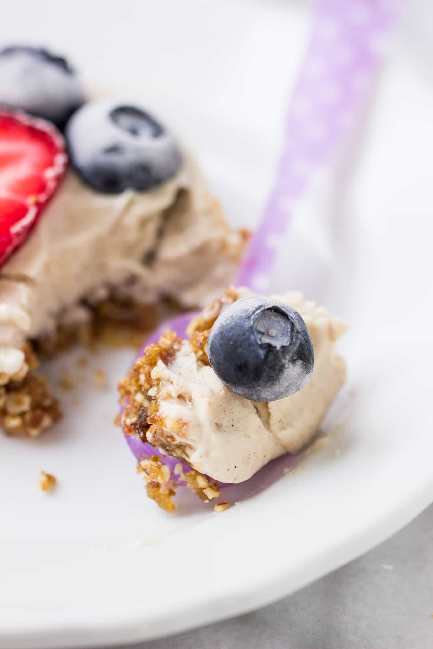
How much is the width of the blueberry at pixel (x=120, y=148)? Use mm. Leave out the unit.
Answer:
16
